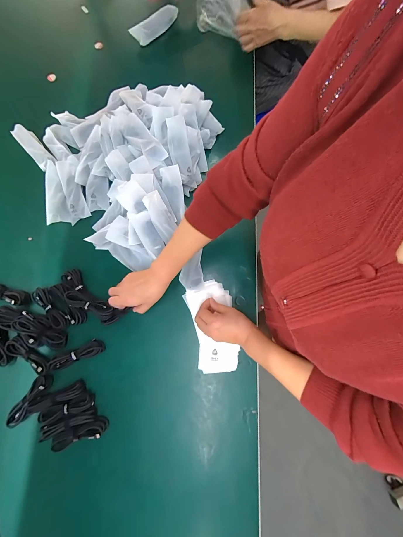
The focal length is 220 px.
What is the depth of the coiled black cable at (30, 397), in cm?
47.3
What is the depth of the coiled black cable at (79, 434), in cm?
45.5
